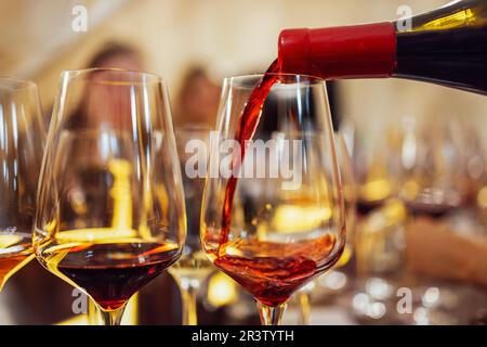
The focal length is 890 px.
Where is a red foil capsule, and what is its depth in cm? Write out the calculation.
Location: (339, 51)
Edge pixels: (278, 52), (395, 49)
Size in the image = √((395 - 278)² + (52 - 49)²) = 117 px
True size ≈ 6.8 cm
Distance = focal length · true size / size in the image = 890 · 6.8 / 117 = 51.7 cm
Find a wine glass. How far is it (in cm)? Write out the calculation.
Location: (109, 187)
Edge pixels: (107, 323), (114, 69)
Size in the image = √((114 - 107)² + (323 - 69)²) = 254 px
True size ≈ 13.8 cm
Distance = focal length · true size / size in the image = 890 · 13.8 / 254 = 48.4 cm
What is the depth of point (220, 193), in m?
0.518
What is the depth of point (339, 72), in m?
0.527
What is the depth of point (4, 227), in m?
0.506
